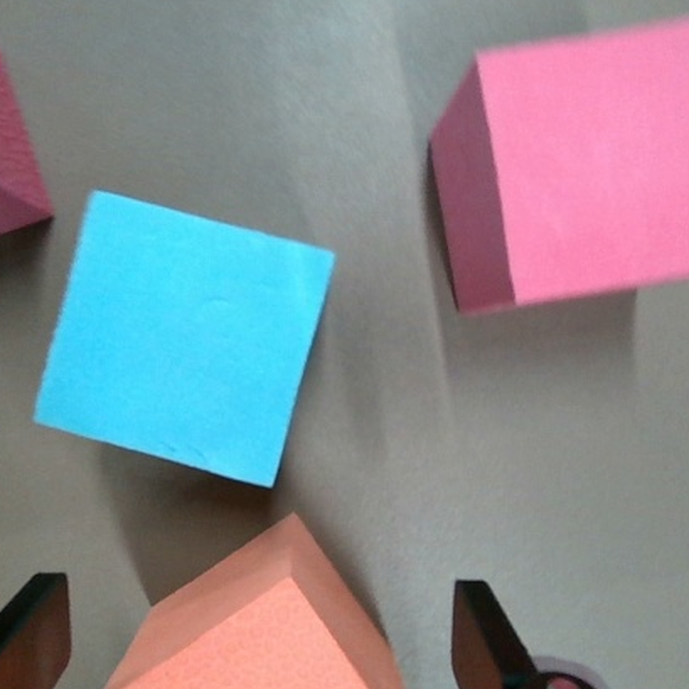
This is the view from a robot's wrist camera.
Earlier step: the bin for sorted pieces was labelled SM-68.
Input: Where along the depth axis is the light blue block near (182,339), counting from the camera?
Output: 15.8 cm
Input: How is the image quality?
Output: The image is a little soft and grainy, but the main shapes are clear.
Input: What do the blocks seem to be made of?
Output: They seem to be made of foam.
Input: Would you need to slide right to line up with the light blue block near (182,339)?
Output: No
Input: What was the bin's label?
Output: SM-68
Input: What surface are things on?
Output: They are on a plain, smooth grey surface.
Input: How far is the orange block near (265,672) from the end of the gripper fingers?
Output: 1.4 cm
